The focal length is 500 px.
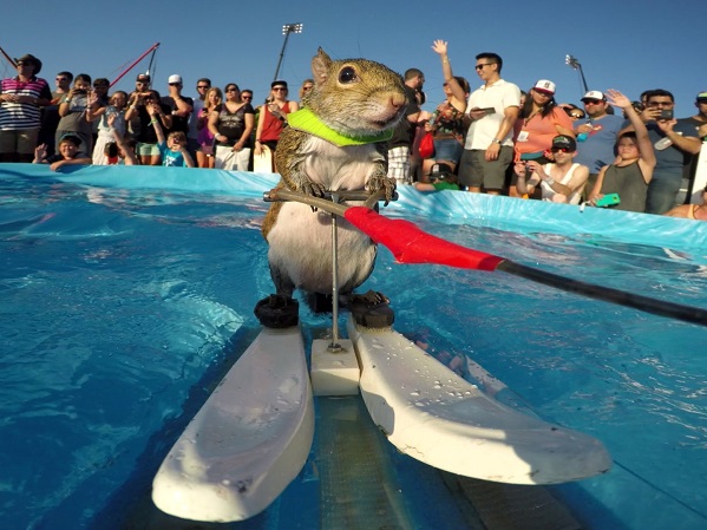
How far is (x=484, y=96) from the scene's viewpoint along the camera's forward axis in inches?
263

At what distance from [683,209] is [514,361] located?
5.27 meters

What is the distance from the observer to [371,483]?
1239 millimetres

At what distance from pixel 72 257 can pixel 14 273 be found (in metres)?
0.54

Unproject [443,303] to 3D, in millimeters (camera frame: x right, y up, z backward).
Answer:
(559, -243, -3120)

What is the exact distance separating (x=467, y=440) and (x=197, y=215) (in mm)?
5508

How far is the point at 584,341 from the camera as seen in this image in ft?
8.35

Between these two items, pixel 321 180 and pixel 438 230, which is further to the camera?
pixel 438 230

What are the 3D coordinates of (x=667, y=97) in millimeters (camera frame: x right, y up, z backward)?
(3908, 2086, -6210)

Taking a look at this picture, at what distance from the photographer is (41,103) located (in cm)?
828

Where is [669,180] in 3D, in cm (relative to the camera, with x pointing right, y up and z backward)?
(397, 107, -626)

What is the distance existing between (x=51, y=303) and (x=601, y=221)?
599 cm

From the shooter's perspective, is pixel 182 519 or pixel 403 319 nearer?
pixel 182 519

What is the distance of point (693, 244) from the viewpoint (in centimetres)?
564

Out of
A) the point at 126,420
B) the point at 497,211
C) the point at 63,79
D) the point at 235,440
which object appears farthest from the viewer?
the point at 63,79

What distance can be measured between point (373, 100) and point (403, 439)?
1348 mm

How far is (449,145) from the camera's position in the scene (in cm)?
853

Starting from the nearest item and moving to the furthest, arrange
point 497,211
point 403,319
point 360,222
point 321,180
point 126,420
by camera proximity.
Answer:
point 360,222
point 126,420
point 321,180
point 403,319
point 497,211

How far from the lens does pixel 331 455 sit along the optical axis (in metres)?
1.35

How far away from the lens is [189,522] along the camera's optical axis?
1.07 meters

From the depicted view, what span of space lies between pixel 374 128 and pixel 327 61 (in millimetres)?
555

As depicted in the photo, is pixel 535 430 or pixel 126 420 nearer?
pixel 535 430

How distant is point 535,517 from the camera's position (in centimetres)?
113
